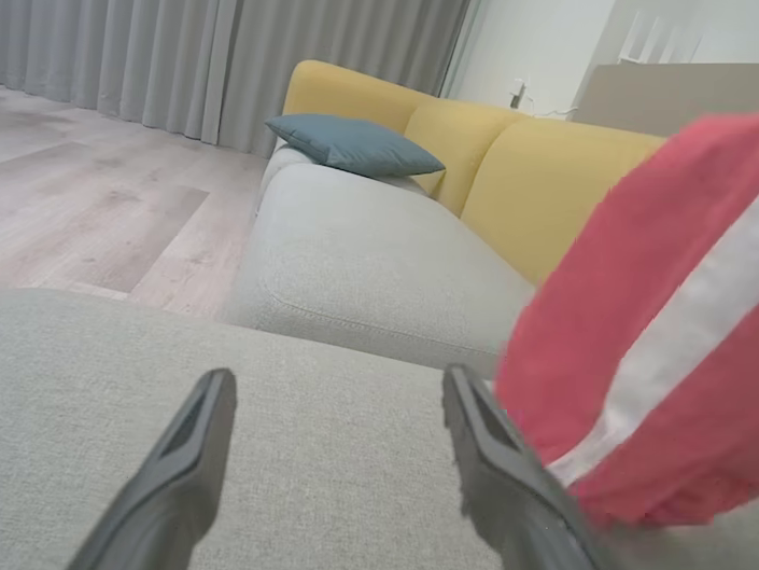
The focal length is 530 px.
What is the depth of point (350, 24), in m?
3.366
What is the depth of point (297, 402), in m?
0.380
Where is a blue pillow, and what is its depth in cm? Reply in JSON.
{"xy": [347, 143], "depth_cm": 168.7}
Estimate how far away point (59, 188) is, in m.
1.859
